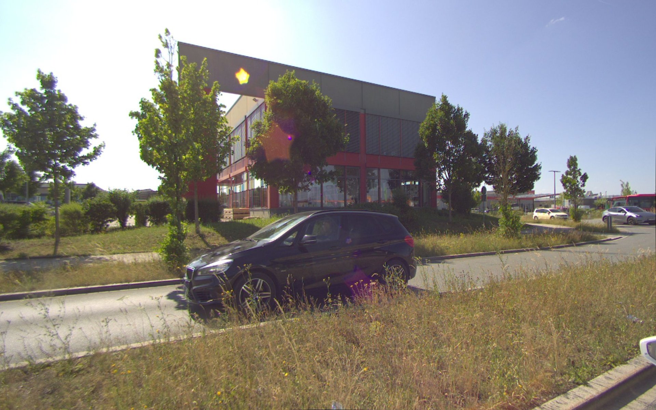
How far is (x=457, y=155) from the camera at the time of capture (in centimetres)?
2283

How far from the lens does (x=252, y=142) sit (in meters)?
16.6

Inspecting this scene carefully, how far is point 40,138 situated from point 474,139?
23.9m

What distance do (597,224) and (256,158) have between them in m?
24.1

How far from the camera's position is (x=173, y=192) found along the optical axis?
889 cm

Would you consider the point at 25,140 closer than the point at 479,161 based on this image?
Yes

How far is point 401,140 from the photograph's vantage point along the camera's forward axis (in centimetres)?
3129

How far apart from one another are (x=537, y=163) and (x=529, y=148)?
1.50 meters

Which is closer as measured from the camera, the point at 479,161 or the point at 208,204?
the point at 208,204

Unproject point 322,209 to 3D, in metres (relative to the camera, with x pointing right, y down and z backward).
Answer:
(-0.63, 0.18, -27.16)

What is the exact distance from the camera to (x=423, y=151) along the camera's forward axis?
25.3 meters

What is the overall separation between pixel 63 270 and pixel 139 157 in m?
3.31

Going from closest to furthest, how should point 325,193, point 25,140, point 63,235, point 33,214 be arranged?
point 25,140 < point 63,235 < point 33,214 < point 325,193

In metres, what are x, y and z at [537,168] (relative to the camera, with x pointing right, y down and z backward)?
(17.46, -3.19, -28.40)

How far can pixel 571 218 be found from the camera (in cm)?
2952

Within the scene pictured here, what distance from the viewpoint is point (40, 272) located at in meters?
8.05

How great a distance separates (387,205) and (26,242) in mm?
16933

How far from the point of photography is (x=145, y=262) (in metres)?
9.10

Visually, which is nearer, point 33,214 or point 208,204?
point 33,214

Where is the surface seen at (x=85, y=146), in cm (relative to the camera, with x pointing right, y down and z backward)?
(-1025, -244, -1407)

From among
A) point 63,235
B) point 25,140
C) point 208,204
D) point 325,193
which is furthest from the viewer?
point 325,193

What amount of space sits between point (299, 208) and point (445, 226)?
10.8 m

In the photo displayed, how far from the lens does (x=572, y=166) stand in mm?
30982
